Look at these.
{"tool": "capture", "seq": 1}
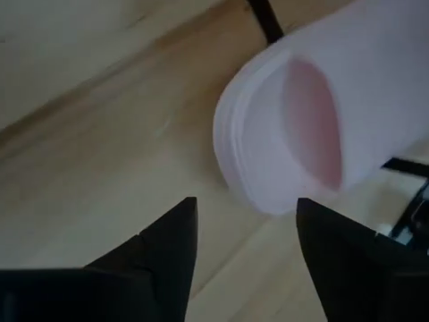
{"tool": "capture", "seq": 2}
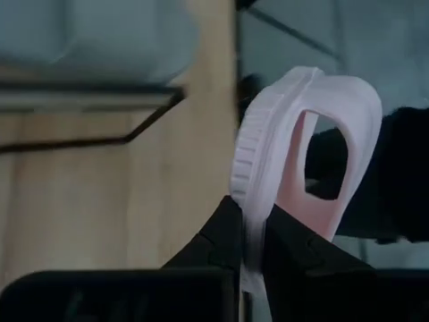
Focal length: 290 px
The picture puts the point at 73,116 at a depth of 395 millimetres.
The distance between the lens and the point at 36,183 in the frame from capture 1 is 117 millimetres.
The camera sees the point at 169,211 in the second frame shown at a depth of 449 millimetres.
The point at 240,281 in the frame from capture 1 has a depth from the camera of 214 millimetres.
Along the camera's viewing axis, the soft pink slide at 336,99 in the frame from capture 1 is 133 millimetres out.
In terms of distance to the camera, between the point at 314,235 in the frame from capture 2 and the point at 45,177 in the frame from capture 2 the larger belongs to the point at 45,177 in the frame from capture 2.
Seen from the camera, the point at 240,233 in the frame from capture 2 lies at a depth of 77 millimetres.
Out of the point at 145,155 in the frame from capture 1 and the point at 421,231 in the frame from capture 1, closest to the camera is the point at 145,155 in the frame from capture 1.
